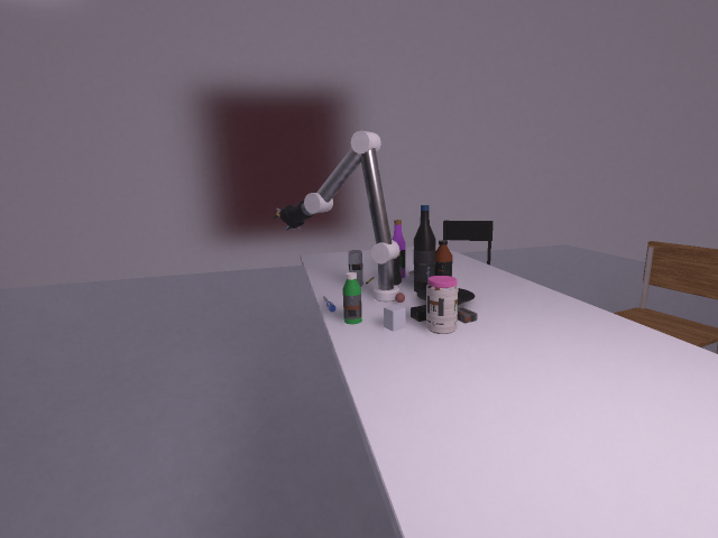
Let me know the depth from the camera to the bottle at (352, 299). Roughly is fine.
107 cm
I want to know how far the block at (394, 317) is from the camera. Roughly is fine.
102 cm
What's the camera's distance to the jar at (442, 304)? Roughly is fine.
98 cm
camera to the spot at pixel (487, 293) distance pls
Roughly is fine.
133 cm
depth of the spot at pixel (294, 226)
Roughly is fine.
144 cm
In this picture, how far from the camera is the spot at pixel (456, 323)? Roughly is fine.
101 cm
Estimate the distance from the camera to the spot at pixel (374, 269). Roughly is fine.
173 cm
